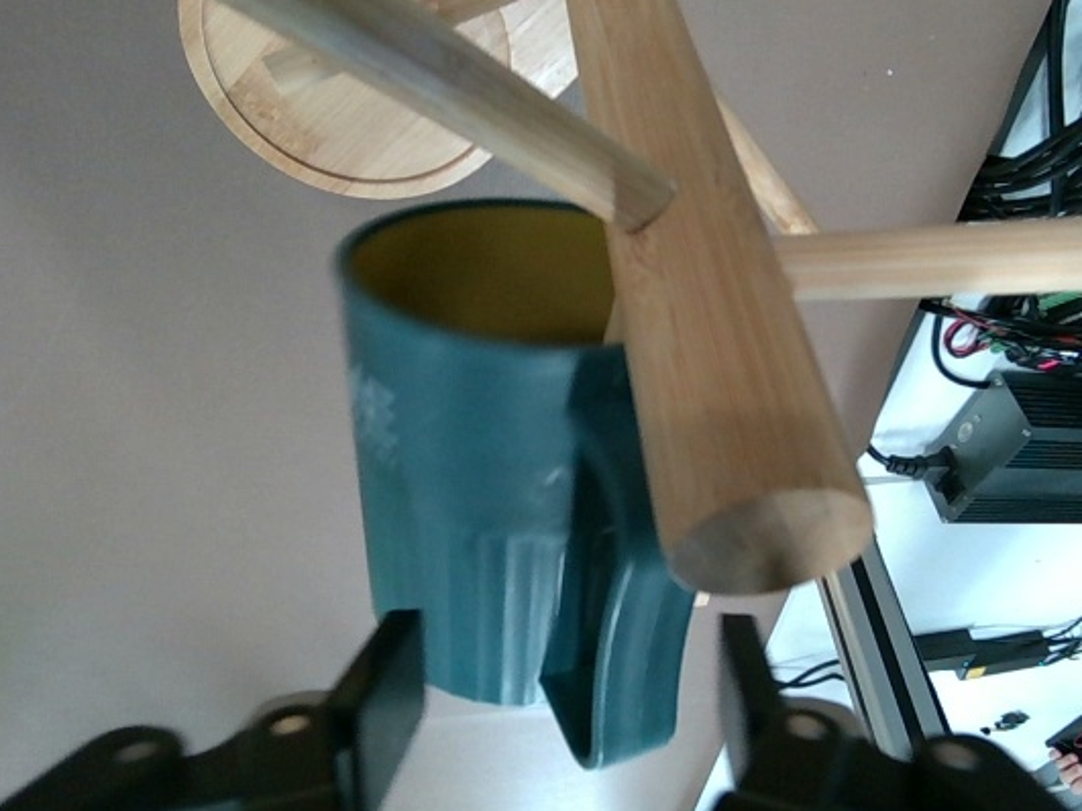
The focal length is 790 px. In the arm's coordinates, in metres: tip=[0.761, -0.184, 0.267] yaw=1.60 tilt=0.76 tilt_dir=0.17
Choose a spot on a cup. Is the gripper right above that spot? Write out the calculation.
Cup: at (471, 475)
Going straight down, the gripper lands at: (568, 680)
Offset right in the picture ≈ -0.011 m
Offset up in the picture ≈ 0.057 m
Picture right, in the arm's axes = (cos(yaw), sin(yaw)) = (cos(1.60), sin(1.60)) = (-0.029, 1.000)
Picture up, in the arm's axes = (-sin(yaw), cos(yaw)) = (-1.000, -0.029)
Move = offset right × picture right + offset up × picture up = -0.011 × (-0.029, 1.000) + 0.057 × (-1.000, -0.029) = (-0.057, -0.013) m
Target = tip + move = (0.761, -0.184) + (-0.057, -0.013) = (0.704, -0.197) m
Length of the move = √((-0.057)² + (-0.013)²) = 0.058 m
Lined up (within 0.02 m)? 0.058 ≥ 0.02, so no
